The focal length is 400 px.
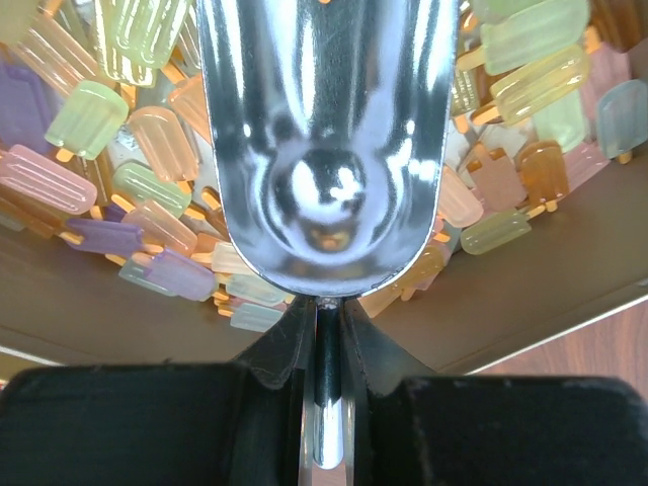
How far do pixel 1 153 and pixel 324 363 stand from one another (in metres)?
0.129

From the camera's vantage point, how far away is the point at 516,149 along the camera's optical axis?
14.5cm

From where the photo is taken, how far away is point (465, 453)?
31 millimetres

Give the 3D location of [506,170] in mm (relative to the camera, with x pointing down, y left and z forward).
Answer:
(-30, -66, 151)

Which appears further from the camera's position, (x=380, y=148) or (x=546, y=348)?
(x=546, y=348)

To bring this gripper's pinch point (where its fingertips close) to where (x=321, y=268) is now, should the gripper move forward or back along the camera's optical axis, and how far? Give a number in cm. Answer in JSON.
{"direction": "back", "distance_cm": 3.5}

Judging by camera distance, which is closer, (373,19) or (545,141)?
(373,19)

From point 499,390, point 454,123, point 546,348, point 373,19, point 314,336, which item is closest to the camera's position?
point 499,390

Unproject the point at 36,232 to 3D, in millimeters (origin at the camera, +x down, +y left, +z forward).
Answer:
(-7, 122, 163)

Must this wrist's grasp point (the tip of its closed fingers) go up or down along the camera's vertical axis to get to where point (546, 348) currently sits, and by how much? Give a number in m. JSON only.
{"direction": "down", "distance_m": 0.050}

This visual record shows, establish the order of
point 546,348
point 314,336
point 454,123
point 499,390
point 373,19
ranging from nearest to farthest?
point 499,390, point 373,19, point 314,336, point 454,123, point 546,348

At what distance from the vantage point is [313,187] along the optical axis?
10.8cm

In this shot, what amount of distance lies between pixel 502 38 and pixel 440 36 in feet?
0.106

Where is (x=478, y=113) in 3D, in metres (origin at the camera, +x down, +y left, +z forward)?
(-0.045, -0.048, 0.131)

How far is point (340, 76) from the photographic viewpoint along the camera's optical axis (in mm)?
96

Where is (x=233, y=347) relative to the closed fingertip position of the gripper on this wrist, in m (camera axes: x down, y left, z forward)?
(0.035, 0.052, 0.066)

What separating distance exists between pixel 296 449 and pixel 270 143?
0.073 meters

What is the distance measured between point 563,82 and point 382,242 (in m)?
0.077

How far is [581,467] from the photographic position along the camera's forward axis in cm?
3.0

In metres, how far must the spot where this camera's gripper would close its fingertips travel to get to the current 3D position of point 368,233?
0.044

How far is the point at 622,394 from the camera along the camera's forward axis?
0.111 ft

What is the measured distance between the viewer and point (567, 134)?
0.462ft

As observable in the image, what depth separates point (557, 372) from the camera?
0.987ft

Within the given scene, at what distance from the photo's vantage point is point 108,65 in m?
0.112

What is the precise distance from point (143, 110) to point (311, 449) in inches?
4.44

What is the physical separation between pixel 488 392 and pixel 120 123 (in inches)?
5.16

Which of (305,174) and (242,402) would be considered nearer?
(242,402)
